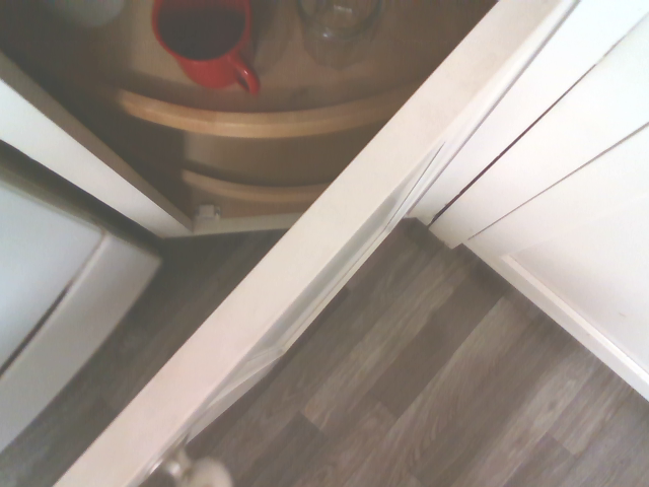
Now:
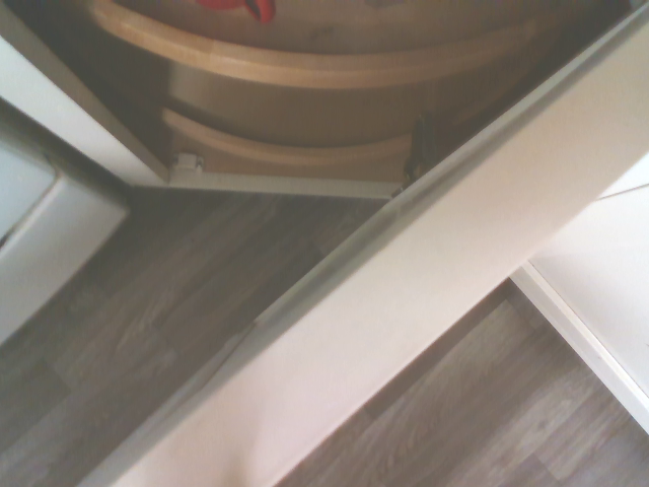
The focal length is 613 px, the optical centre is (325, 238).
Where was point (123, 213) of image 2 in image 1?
[157, 262]
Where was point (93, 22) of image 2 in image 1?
[123, 111]
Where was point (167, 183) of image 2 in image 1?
[192, 231]
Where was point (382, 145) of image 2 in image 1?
hidden
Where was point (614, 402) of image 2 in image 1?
[614, 377]
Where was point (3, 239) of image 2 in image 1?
[64, 291]
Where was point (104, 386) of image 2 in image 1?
hidden
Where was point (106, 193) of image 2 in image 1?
[142, 245]
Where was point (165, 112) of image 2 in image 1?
[184, 172]
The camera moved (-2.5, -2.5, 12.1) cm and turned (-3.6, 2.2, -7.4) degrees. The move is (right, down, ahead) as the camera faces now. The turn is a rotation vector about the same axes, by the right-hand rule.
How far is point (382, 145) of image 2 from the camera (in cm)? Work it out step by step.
In image 1: hidden, so can't triangulate
Estimated depth: about 79.5 cm
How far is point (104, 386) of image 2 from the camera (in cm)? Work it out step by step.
In image 1: hidden, so can't triangulate
Estimated depth: about 88.8 cm
